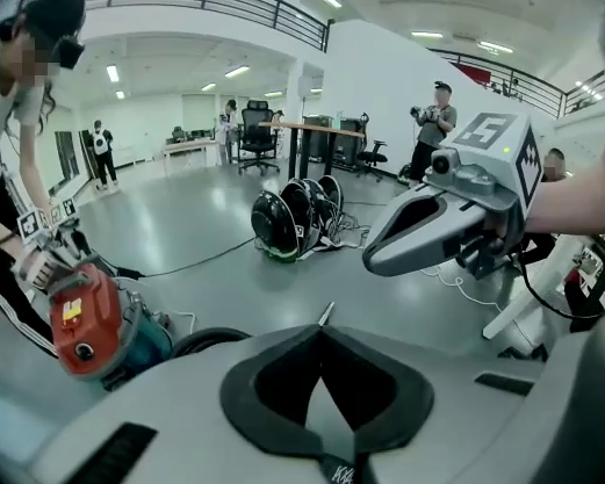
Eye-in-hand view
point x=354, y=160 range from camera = 3.32m
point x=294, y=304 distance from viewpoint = 0.83m
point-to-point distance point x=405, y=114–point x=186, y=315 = 4.44m
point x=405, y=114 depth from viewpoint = 2.75m
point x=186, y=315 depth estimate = 0.73m
